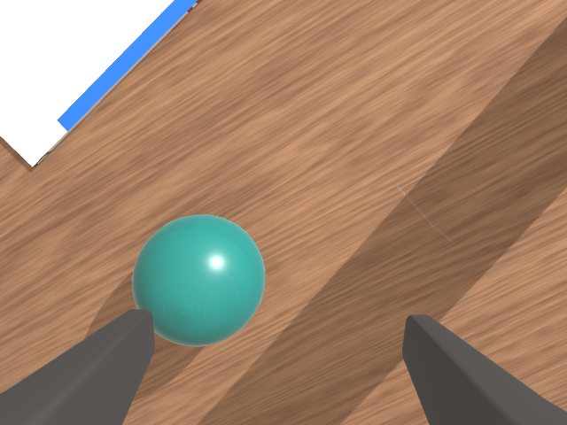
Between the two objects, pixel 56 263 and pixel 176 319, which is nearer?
pixel 176 319

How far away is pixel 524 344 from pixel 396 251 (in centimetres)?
11.2

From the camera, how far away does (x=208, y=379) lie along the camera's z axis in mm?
234

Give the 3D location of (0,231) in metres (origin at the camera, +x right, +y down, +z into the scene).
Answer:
(-0.172, 0.012, 0.207)

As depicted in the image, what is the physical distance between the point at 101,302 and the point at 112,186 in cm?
7.7

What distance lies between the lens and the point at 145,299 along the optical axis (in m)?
0.151

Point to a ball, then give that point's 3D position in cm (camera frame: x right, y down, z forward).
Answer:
[198,280], at (-3.6, 2.9, 14.7)

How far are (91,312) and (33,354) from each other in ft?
0.176

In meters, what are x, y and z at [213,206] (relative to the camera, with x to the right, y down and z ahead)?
(-0.041, -0.003, 0.204)

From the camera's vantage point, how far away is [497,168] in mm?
199

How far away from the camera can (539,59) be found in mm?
184

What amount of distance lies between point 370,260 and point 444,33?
0.133 meters

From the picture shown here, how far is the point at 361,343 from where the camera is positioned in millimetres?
227

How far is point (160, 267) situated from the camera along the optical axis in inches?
5.87

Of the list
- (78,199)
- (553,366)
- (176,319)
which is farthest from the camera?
(553,366)

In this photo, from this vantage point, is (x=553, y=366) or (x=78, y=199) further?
(x=553, y=366)

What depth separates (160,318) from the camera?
0.492ft

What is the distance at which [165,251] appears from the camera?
15.2cm
